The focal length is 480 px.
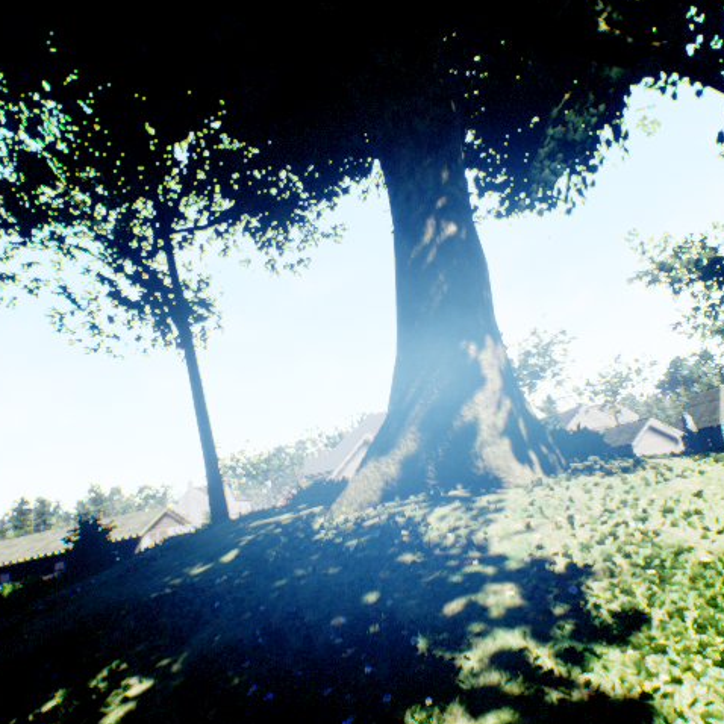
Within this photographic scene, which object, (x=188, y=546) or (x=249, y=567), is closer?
(x=249, y=567)

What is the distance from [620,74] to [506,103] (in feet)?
10.8

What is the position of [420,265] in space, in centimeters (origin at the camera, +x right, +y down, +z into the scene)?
(114, -182, 926)

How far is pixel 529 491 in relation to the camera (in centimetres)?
741

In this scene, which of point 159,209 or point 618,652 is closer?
point 618,652

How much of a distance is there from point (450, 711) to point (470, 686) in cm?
27

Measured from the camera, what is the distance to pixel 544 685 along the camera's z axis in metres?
3.77

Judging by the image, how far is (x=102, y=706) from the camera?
5.78 metres

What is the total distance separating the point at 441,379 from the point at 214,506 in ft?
49.1

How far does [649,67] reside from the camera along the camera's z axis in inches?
440

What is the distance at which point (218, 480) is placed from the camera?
2063 centimetres

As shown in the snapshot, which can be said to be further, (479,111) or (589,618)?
(479,111)

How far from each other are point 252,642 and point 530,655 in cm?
340

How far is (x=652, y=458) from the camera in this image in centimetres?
962

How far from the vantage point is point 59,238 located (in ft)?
71.8

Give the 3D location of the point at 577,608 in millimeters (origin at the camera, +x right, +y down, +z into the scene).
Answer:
(2048, 2331, 4388)

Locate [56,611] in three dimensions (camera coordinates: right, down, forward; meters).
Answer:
(-6.43, 5.29, 10.50)

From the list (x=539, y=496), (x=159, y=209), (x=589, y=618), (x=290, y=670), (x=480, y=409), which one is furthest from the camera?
(x=159, y=209)

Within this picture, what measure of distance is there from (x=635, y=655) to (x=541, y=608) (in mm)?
950

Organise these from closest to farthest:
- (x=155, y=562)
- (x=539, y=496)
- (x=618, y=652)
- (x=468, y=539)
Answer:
(x=618, y=652) < (x=468, y=539) < (x=539, y=496) < (x=155, y=562)

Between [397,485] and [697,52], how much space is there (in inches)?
466

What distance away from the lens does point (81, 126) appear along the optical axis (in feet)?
56.5

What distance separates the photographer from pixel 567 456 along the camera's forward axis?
14.2 m
